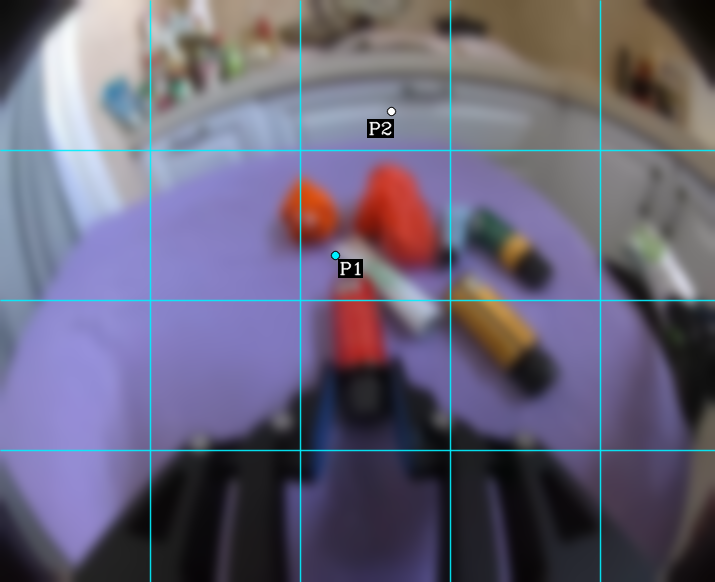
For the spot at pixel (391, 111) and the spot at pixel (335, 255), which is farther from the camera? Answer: The spot at pixel (391, 111), I'd say.
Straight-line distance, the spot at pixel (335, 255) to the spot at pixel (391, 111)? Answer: approx 541 mm
